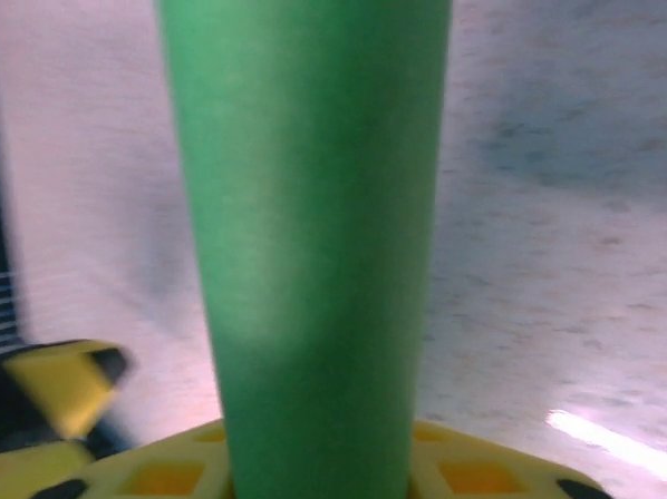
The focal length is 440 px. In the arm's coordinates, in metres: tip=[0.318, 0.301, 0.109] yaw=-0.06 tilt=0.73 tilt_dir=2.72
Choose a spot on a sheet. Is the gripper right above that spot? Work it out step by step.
Sheet: pixel (310, 223)
Going straight down, the gripper lands at: (485, 314)
Gap right in the picture ≈ 0.025 m (as if seen from straight overhead; perspective puts the point's pixel left of the landing spot)
Gap up in the picture ≈ 0.050 m
Picture right, in the arm's axes = (cos(yaw), sin(yaw)) = (cos(-0.06), sin(-0.06)) = (0.998, -0.060)
Picture up, in the arm's axes = (-sin(yaw), cos(yaw)) = (0.060, 0.998)
Move = gap right * picture right + gap up * picture up = 0.025 * (0.998, -0.060) + 0.050 * (0.060, 0.998) = (0.028, 0.048) m
New position = tip + move = (0.318, 0.301) + (0.028, 0.048) = (0.346, 0.349) m
Distance to move = sqrt(0.028^2 + 0.048^2) = 0.056 m
Lined up (within 0.02 m)? 0.056 >= 0.02, so no
